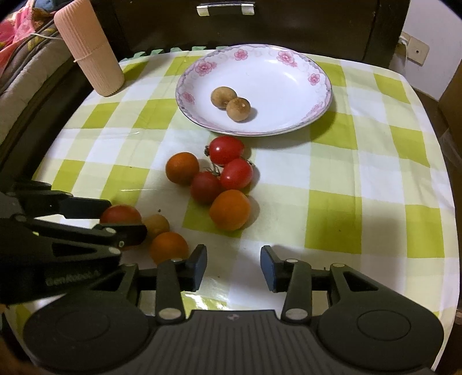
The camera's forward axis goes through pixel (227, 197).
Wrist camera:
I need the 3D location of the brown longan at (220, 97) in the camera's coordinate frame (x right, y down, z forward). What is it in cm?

(-1.3, -11.4, 21.9)

